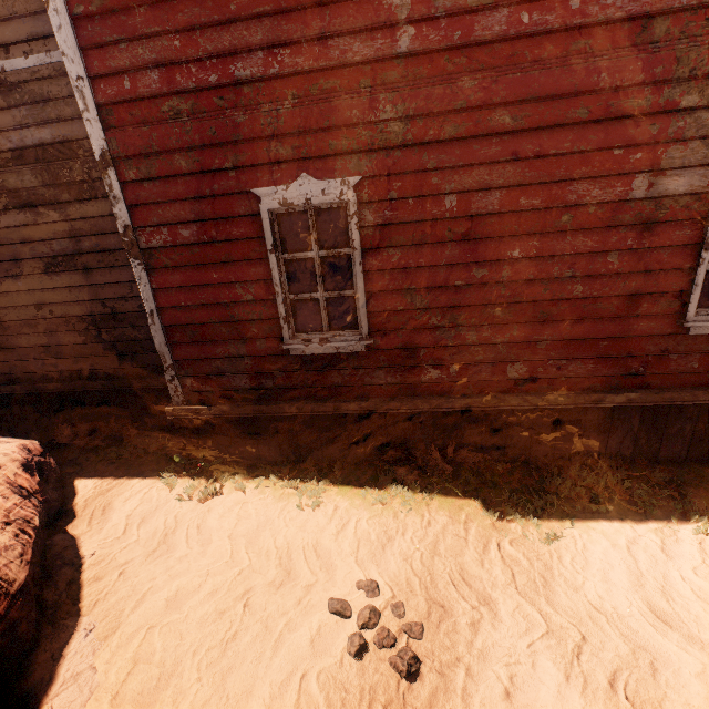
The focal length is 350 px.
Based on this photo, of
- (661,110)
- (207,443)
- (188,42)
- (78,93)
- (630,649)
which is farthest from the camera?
(207,443)

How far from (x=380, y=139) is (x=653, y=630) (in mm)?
4427

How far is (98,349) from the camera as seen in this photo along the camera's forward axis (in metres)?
5.39

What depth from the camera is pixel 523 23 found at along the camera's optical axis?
109 inches

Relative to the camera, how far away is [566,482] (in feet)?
12.7

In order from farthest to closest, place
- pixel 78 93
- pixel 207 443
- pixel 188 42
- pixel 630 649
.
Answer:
pixel 207 443 → pixel 78 93 → pixel 188 42 → pixel 630 649

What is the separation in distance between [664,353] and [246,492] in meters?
4.83

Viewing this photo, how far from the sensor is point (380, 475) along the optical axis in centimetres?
426

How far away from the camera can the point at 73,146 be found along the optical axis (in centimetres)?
435

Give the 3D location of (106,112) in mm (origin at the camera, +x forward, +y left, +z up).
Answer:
(3340, 2333, 2280)

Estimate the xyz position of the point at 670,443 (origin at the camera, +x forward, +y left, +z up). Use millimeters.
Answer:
(4059, -3621, -1021)

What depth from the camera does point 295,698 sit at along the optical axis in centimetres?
241

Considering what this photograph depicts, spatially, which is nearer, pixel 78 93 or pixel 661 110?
pixel 661 110

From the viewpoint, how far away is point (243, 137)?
10.7 feet

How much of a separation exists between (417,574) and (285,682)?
50.6 inches

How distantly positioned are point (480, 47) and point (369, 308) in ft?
7.69

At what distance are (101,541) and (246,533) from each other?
161 centimetres

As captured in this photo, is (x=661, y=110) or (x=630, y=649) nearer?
(x=630, y=649)

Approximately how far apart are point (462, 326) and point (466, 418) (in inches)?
47.0

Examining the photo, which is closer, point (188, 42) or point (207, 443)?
point (188, 42)

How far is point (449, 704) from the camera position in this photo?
2.32 metres

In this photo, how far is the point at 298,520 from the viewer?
12.7 feet

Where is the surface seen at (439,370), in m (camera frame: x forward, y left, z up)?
(3.93, -0.94, -0.18)
